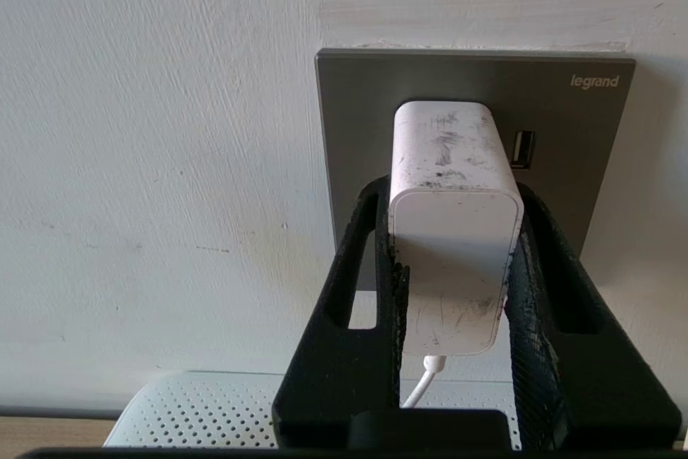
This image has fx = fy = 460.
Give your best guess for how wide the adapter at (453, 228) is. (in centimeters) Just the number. 2.8
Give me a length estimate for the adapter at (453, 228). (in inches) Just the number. 2.7
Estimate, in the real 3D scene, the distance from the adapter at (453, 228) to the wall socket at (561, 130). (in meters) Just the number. 0.052
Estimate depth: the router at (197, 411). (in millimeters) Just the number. 213
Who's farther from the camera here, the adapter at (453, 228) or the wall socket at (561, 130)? wall socket
